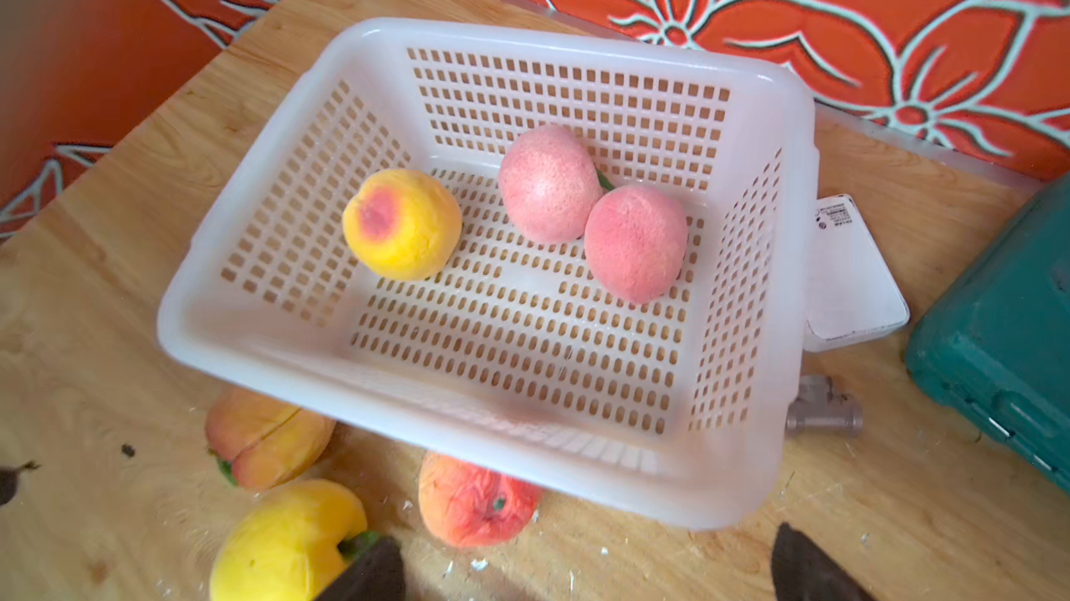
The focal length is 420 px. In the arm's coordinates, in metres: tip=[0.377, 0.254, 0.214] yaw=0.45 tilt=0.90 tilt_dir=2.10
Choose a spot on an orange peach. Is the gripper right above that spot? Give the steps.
Orange peach: pixel (474, 504)
Going straight down, the gripper lands at: (619, 536)
Gap right in the picture ≈ -0.075 m
Gap up in the picture ≈ 0.014 m
Picture right, in the arm's axes = (cos(yaw), sin(yaw)) = (cos(0.45), sin(0.45)) = (0.900, 0.435)
Picture up, in the arm's axes = (-sin(yaw), cos(yaw)) = (-0.435, 0.900)
Move = gap right × picture right + gap up × picture up = -0.075 × (0.900, 0.435) + 0.014 × (-0.435, 0.900) = (-0.074, -0.020) m
Goal = tip + move = (0.377, 0.254) + (-0.074, -0.020) = (0.303, 0.234) m
Distance to move = √((-0.074)² + (-0.020)²) = 0.077 m
Lined up (within 0.02 m)? 0.077 ≥ 0.02, so no
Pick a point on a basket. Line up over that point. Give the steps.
Basket: pixel (616, 402)
Going straight down, the gripper lands at: (619, 536)
Gap right in the picture ≈ 0.000 m
Gap up in the picture ≈ 0.081 m
Picture right, in the arm's axes = (cos(yaw), sin(yaw)) = (cos(0.45), sin(0.45)) = (0.900, 0.435)
Picture up, in the arm's axes = (-sin(yaw), cos(yaw)) = (-0.435, 0.900)
Move = gap right × picture right + gap up × picture up = 0.000 × (0.900, 0.435) + 0.081 × (-0.435, 0.900) = (-0.035, 0.073) m
Goal = tip + move = (0.377, 0.254) + (-0.035, 0.073) = (0.342, 0.327) m
Distance to move = √((-0.035)² + 0.073²) = 0.081 m
Already lined up (within 0.02 m)? 0.081 ≥ 0.02, so no
